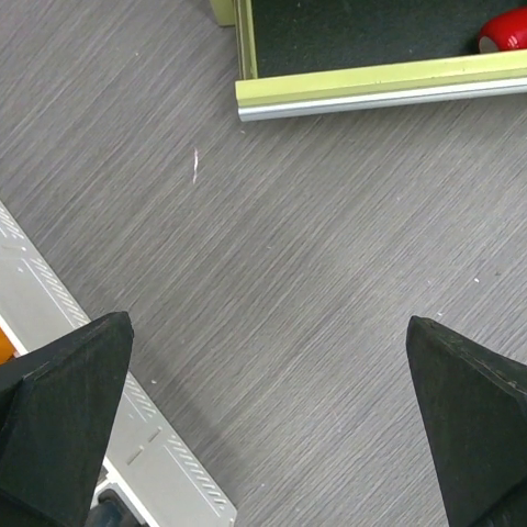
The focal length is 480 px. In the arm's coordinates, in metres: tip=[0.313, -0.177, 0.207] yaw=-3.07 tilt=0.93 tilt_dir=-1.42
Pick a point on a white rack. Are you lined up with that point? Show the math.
White rack: at (154, 472)
Spot straight below the gripper: (295, 305)
Offset right in the image ≈ -0.082 m
Offset up in the image ≈ -0.100 m
Image right, in the arm's axes = (cos(yaw), sin(yaw)) = (cos(-3.07), sin(-3.07)) = (-0.997, -0.072)
Image up, in the arm's axes = (-sin(yaw), cos(yaw)) = (0.072, -0.997)
Move = offset right × image right + offset up × image up = -0.082 × (-0.997, -0.072) + (-0.100) × (0.072, -0.997) = (0.075, 0.106) m
New position = tip + move = (0.313, -0.177) + (0.075, 0.106) = (0.388, -0.071) m
Distance to move = √(0.075² + 0.106²) = 0.130 m
Lined up (within 0.02 m)? 0.130 ≥ 0.02, so no
